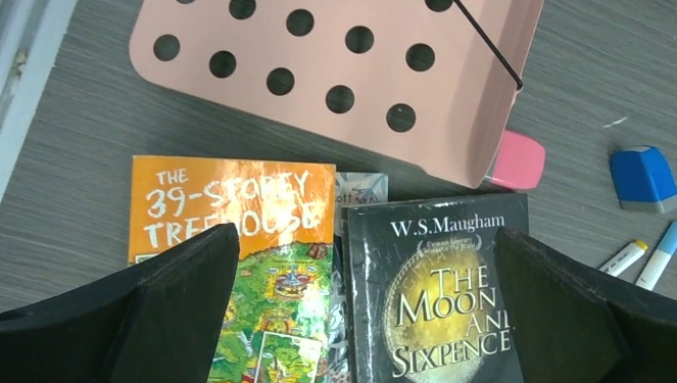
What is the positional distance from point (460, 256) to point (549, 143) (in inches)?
5.11

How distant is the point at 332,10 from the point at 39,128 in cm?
22.2

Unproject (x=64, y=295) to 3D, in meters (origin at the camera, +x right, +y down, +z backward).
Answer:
(-0.053, 0.020, -0.090)

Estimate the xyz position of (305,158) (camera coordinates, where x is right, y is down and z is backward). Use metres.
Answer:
(-0.024, -0.025, -0.337)

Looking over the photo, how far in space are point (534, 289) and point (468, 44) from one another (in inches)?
8.50

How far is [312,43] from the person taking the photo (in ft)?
0.99

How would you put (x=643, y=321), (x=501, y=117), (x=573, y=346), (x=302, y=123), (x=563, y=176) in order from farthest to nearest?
1. (x=563, y=176)
2. (x=302, y=123)
3. (x=501, y=117)
4. (x=573, y=346)
5. (x=643, y=321)

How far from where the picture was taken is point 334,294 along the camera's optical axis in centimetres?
31.4

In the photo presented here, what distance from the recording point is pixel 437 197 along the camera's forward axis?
34.4 cm

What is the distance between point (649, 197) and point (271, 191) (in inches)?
11.33

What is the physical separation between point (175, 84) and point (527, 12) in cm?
24.2

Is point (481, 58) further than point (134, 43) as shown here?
No

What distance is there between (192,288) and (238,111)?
9.31 inches

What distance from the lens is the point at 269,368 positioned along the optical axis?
293 mm

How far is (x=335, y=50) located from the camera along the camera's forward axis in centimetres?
30.0

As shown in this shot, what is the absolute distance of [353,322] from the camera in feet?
0.98

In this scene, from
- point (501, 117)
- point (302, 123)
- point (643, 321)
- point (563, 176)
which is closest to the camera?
point (643, 321)

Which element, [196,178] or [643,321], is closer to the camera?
[643,321]

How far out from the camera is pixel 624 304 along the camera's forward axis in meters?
0.08

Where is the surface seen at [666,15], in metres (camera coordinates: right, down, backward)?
(0.290, -0.155, -0.361)

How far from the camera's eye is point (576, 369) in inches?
3.48

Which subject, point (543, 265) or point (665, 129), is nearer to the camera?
point (543, 265)

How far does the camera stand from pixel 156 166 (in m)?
0.29
